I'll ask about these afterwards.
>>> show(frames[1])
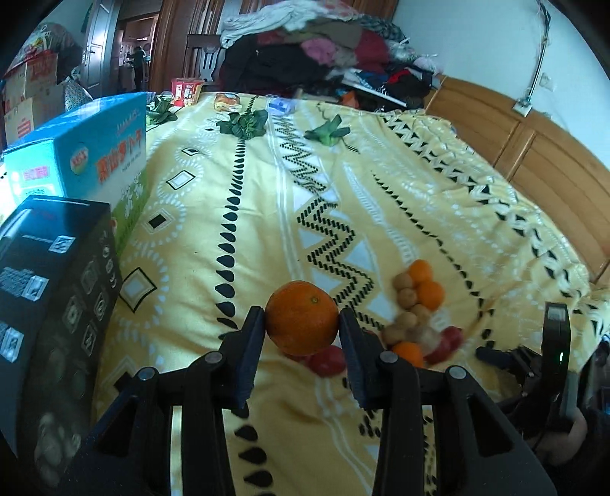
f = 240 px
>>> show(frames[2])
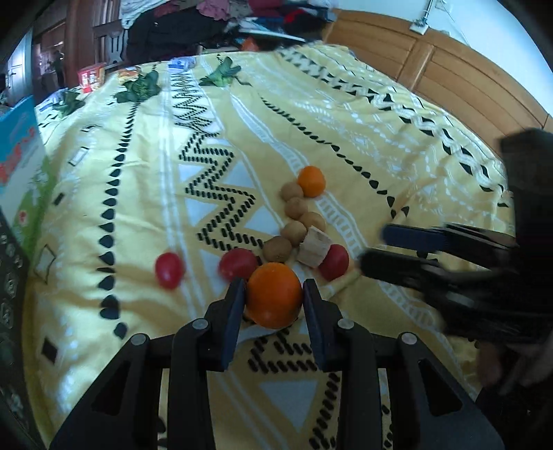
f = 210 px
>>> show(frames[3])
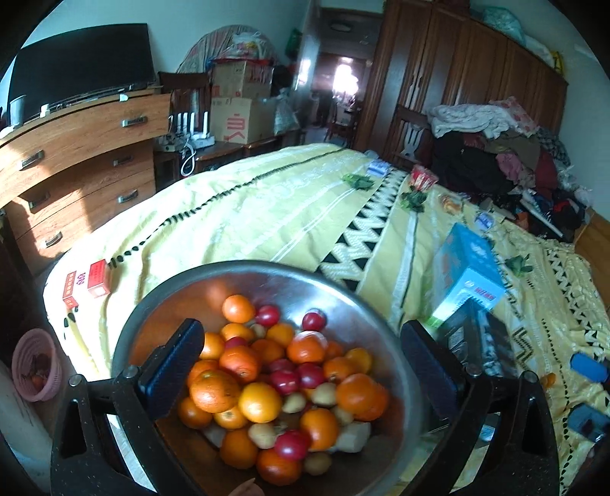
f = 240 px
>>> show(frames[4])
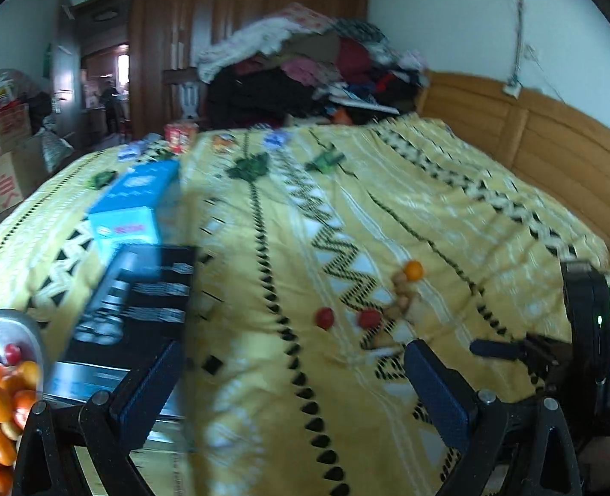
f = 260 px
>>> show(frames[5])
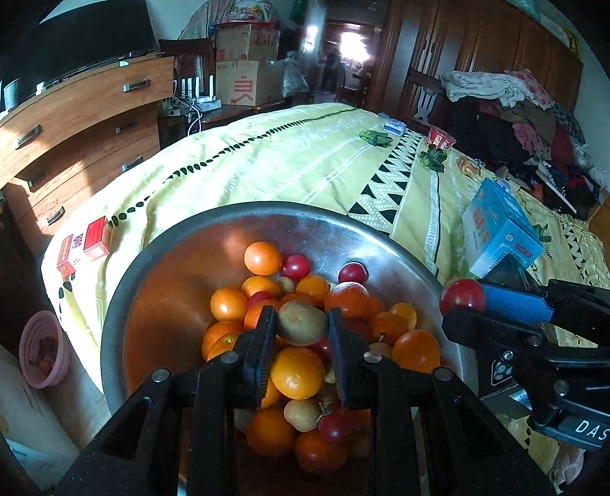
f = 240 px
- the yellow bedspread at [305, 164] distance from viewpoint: 48.0 centimeters
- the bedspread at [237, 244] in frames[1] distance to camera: 25.0 centimeters
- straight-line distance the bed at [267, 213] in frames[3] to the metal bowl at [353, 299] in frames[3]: 31.4 centimeters
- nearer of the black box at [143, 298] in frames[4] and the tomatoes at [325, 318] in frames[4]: The black box
